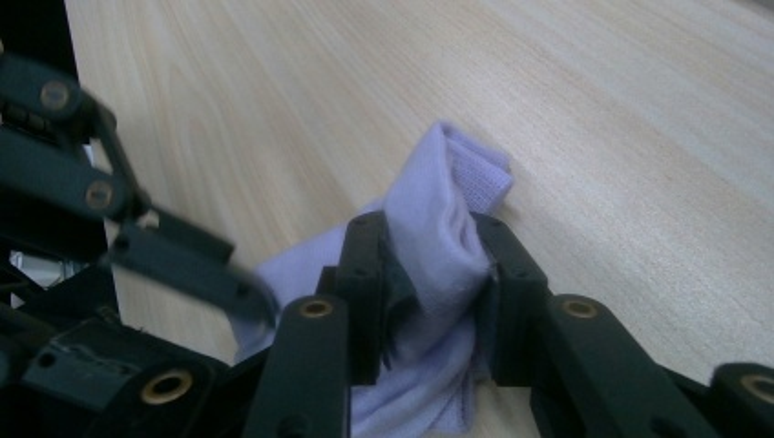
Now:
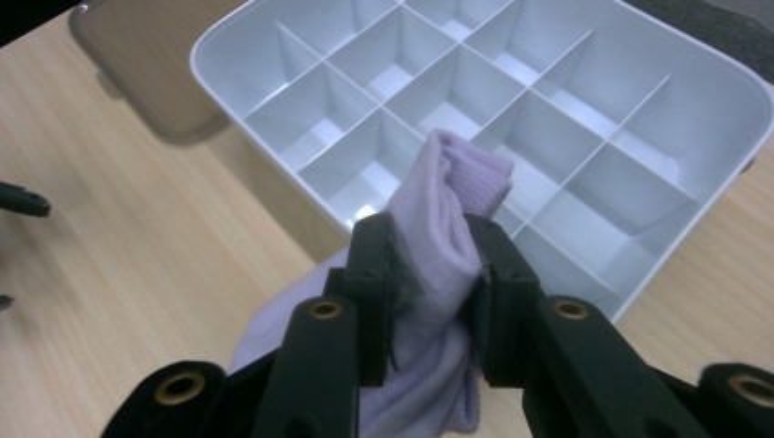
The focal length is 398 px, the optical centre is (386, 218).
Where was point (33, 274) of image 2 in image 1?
[182, 76]
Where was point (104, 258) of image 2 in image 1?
[264, 43]
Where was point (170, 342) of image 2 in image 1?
[356, 152]
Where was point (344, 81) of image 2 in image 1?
out of view
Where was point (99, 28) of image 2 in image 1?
out of view
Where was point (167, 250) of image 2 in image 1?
[353, 17]
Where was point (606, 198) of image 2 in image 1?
out of view
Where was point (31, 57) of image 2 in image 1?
out of view
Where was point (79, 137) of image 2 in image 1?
out of view
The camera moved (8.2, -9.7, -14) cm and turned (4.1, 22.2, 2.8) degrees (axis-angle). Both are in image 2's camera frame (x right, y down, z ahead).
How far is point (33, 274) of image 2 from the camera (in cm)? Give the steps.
In image 1: (182, 76)
Lens distortion: small
Without the rotation = (182, 76) rotated by (-4.1, -22.2, -2.8) degrees = (-76, 81)
Parallax in y = 81 - 274 = -193 px
Pixels from centre = 81 - 218 = -137 px
Depth = (focal length * move down - pixels from centre * move ahead) / parallax = (398 * (-9.7) - (-137) * (-14)) / (-193) = (-3860.6 - 1918) / (-193) = -5778.6 / (-193) = 29.9 cm
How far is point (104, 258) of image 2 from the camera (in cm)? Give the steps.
In image 1: (264, 43)
Lens distortion: small
Without the rotation = (264, 43) rotated by (-4.1, -22.2, -2.8) degrees = (58, 52)
Parallax in y = 52 - 258 = -206 px
Pixels from centre = 52 - 218 = -166 px
Depth = (focal length * move down - pixels from centre * move ahead) / parallax = (398 * (-9.7) - (-166) * (-14)) / (-206) = (-3860.6 - 2324) / (-206) = -6184.6 / (-206) = 30.0 cm
